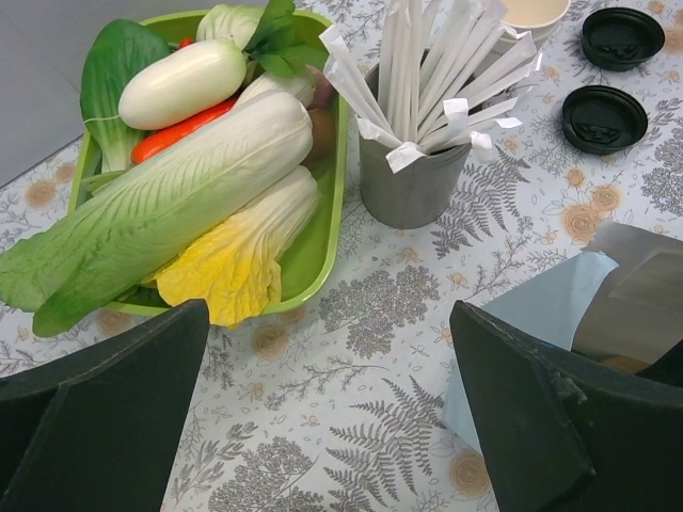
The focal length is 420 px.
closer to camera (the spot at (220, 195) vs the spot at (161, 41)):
the spot at (220, 195)
